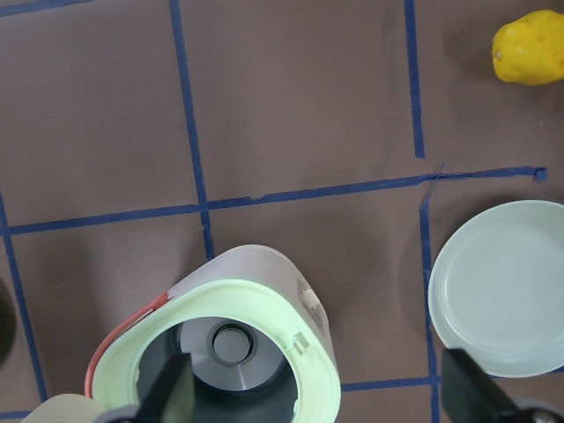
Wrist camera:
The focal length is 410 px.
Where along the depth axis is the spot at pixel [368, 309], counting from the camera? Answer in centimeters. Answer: Somewhere near 47.4 cm.
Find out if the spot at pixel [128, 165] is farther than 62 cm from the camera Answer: nope
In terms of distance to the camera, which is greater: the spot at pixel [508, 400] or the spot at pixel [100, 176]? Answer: That would be the spot at pixel [100, 176].
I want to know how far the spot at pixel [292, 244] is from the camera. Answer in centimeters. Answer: 46.6 cm, roughly.
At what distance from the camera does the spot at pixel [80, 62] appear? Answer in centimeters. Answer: It's 44.2 cm away.
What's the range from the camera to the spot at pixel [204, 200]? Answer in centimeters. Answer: It's about 46.2 cm away.
